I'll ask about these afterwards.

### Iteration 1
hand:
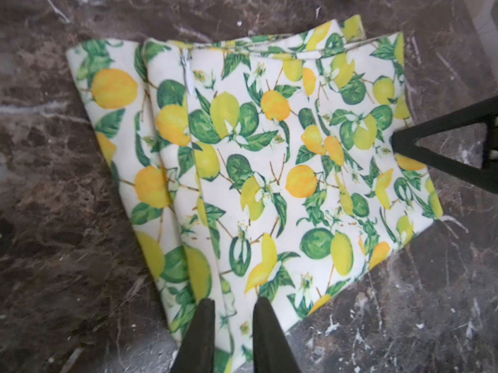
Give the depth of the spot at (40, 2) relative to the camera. 5.1 in.
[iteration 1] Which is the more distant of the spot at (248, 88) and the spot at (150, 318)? The spot at (248, 88).

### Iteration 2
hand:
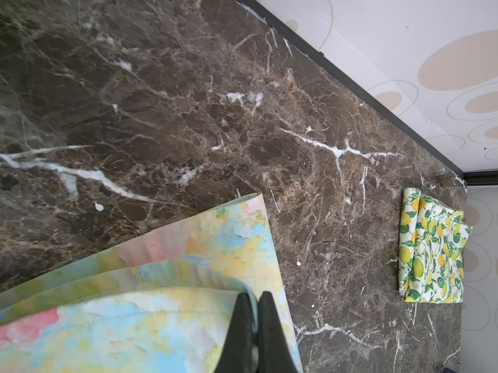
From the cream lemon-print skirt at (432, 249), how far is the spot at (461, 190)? 10.0 in.
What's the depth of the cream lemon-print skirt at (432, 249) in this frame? 14.6 in.
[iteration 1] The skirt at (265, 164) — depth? 6.4 in.

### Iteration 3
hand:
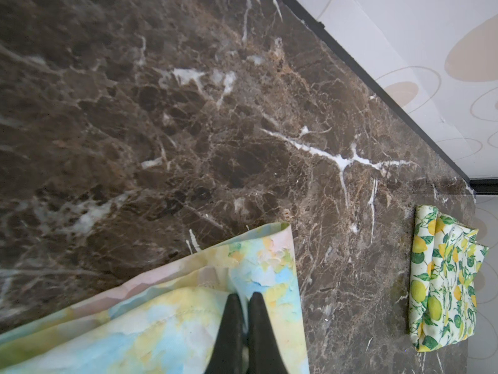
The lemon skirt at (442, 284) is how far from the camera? 11.3 in.
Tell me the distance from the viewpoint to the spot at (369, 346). 9.4 in.
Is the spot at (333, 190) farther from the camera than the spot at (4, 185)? Yes.
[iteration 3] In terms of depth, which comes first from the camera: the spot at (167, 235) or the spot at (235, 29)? The spot at (167, 235).
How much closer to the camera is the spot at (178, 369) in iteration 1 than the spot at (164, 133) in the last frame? 2.2 in.

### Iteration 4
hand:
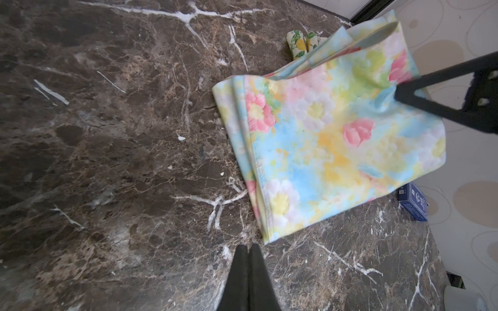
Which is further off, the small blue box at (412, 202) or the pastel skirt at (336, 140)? The small blue box.
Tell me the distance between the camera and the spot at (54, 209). 5.1 in.
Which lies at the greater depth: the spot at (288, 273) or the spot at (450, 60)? The spot at (450, 60).
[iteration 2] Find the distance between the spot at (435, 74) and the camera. 12.2 in.
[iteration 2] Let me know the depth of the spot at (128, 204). 6.6 in.
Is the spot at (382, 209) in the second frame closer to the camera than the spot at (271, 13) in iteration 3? No.
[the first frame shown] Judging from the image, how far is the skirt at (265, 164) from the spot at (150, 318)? 4.1 in.
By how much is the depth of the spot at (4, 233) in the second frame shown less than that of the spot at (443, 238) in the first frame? 5.9 in.
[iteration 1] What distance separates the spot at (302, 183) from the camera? 6.7 in.
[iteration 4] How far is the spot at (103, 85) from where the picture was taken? 6.4 in.
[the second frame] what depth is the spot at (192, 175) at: 7.6 in.
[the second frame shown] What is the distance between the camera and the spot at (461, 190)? 19.9 in.
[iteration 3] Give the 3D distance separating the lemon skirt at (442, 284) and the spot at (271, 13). 14.5 in.
